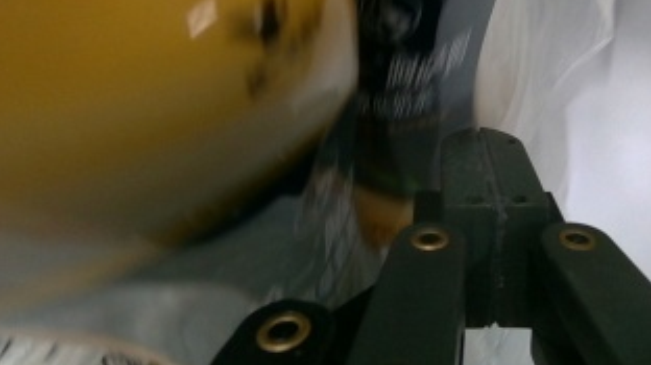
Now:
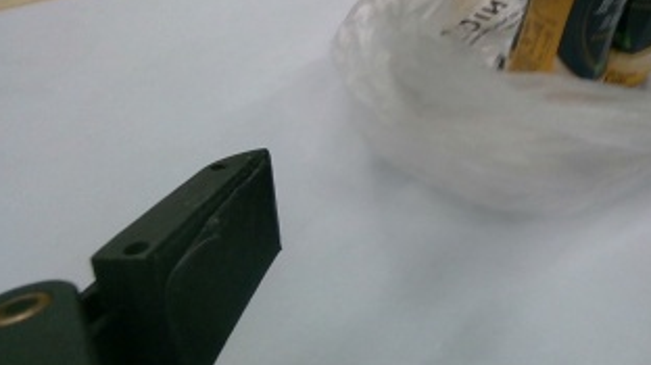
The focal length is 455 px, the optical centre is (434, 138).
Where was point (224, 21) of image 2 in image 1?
out of view
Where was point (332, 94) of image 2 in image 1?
out of view
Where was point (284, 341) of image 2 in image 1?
out of view
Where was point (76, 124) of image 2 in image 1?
out of view
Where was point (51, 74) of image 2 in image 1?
out of view
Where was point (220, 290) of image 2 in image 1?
on the gripper
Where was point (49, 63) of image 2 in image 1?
out of view
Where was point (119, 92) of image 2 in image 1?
out of view
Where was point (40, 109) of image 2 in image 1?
out of view
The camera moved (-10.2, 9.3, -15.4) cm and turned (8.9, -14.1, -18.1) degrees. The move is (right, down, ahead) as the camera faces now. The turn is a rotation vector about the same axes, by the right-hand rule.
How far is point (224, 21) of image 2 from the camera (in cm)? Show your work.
Match in image 1: out of view, so can't triangulate
Estimated depth ≈ 33.7 cm
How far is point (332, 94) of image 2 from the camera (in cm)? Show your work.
Match in image 1: out of view, so can't triangulate
Estimated depth ≈ 28.8 cm
